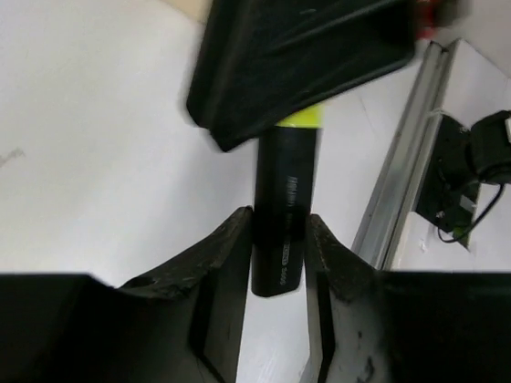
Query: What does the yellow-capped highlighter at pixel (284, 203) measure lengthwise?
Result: 7.3 centimetres
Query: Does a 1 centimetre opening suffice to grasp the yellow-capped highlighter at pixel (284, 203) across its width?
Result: No
